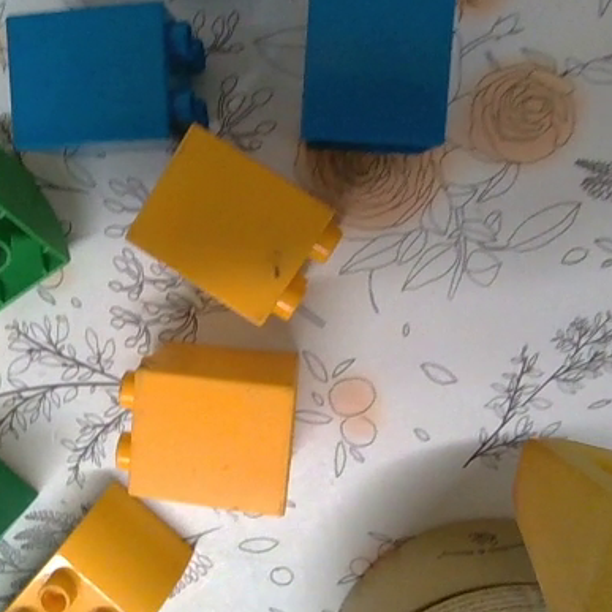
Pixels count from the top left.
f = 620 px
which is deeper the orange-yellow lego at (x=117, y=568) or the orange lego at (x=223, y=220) the orange-yellow lego
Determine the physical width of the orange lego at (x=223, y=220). 39 mm
